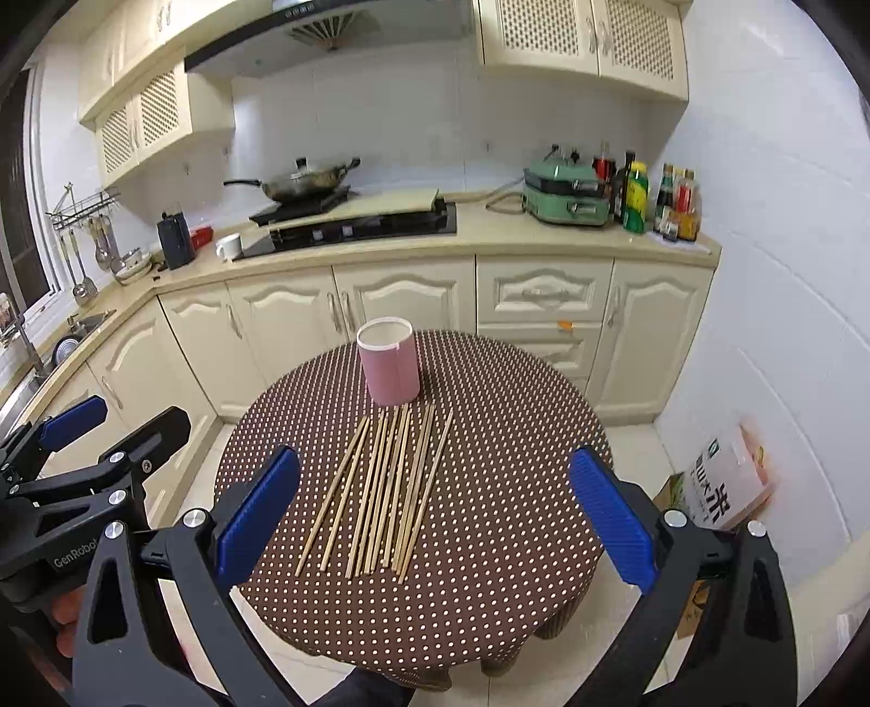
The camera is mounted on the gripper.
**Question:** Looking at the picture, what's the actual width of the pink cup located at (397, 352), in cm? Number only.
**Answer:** 7.6

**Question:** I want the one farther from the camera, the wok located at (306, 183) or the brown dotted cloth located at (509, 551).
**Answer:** wok

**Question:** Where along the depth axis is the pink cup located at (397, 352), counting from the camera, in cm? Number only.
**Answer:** 43.8

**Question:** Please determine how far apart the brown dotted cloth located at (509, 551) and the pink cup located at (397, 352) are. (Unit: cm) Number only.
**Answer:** 28.0

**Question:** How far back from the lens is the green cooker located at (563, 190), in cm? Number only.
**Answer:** 84.1

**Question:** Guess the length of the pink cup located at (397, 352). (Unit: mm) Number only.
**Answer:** 131

